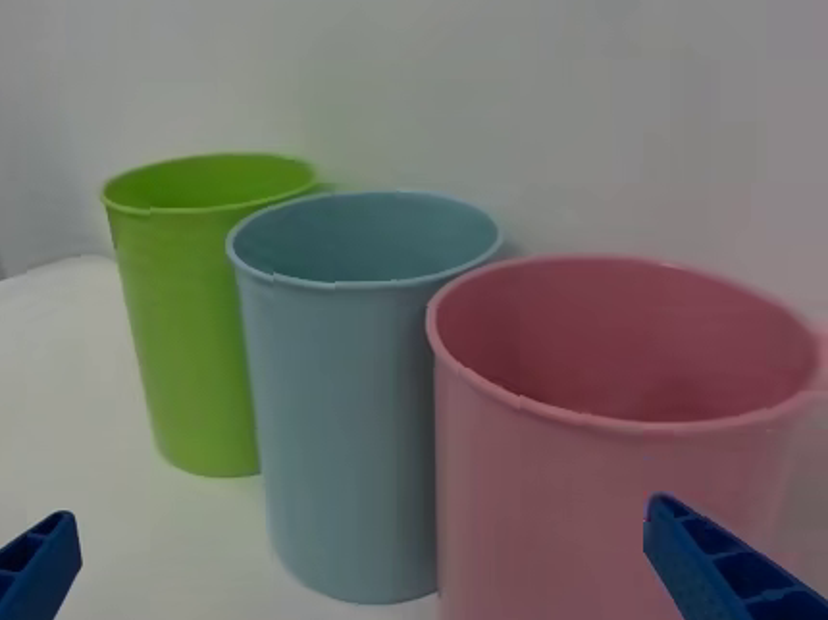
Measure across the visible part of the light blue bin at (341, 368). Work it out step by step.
Actual size ≈ 26.0 cm
Edges: (300, 577), (373, 193)
Size in the image = √((373 - 300)² + (577 - 193)²) = 391 px
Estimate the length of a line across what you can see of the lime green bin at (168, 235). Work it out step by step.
Actual size ≈ 24.7 cm
Edges: (156, 443), (217, 154)
Size in the image = √((217 - 156)² + (443 - 154)²) = 295 px
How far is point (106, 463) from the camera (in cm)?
62.5
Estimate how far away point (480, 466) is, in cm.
30.7
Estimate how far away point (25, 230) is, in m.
1.310
